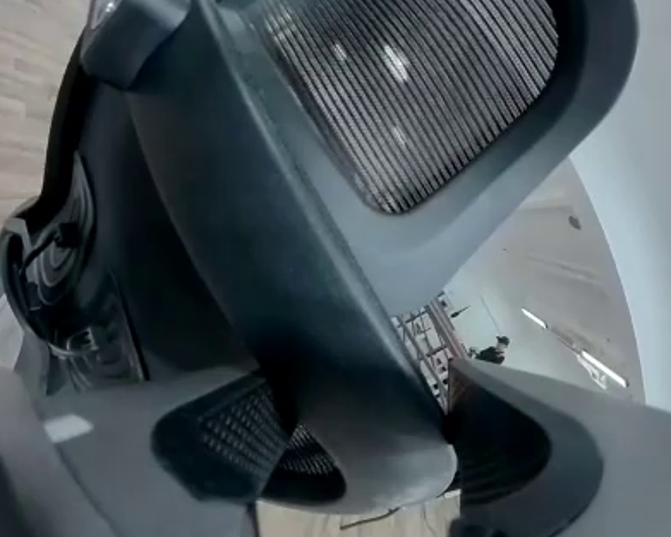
Which is at a greater distance from the camera, the point at (364, 460) or the point at (323, 290)?
a. the point at (323, 290)
b. the point at (364, 460)

b

Give me the direct distance from the point at (162, 172) to the point at (175, 117).

2.0 cm.

Guess how far the point at (162, 172) is from the lens.
a. 35.6 cm
b. 8.4 cm
c. 13.6 cm
d. 22.0 cm

b

Say which is nearer to the lens: the point at (426, 440) or the point at (175, 117).
a. the point at (426, 440)
b. the point at (175, 117)

b

